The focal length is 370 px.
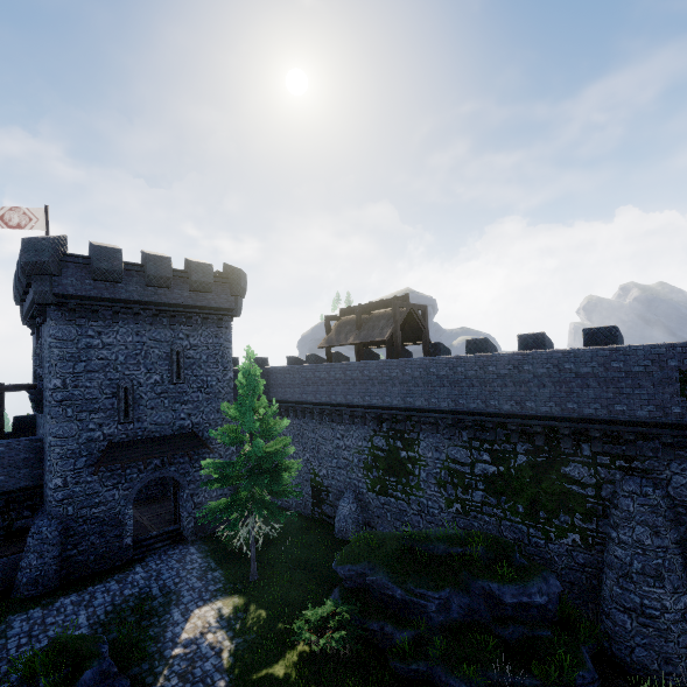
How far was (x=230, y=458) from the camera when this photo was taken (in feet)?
81.6

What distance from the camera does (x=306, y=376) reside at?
25.8 metres

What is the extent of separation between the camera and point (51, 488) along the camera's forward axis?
61.1 ft

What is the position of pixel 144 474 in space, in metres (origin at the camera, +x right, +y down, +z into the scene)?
(-11.39, 7.51, 21.33)

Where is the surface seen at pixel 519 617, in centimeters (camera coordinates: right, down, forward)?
(578, 901, 1193)

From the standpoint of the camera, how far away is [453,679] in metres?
10.6

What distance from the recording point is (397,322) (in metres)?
21.1

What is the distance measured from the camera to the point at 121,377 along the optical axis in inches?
827

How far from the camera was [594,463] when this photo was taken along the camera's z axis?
44.8 ft

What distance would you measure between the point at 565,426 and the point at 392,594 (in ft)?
29.1

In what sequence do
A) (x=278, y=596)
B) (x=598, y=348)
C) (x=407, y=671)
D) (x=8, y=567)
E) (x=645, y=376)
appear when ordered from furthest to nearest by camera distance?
1. (x=8, y=567)
2. (x=278, y=596)
3. (x=598, y=348)
4. (x=645, y=376)
5. (x=407, y=671)

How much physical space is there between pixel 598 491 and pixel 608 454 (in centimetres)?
146

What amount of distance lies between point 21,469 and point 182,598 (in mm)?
11833

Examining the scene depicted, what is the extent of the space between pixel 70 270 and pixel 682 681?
95.2 ft

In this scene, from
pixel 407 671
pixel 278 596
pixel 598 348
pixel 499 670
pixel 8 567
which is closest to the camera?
pixel 499 670

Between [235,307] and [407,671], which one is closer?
[407,671]

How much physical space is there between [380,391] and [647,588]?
1297 centimetres

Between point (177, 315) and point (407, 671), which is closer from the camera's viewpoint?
point (407, 671)

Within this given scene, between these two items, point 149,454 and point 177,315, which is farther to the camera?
point 177,315

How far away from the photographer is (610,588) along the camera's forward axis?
39.9 ft

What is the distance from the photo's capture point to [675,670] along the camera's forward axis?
1066cm

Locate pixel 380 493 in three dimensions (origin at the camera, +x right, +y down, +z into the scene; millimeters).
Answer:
(2162, 8705, 21257)

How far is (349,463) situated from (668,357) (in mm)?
16778
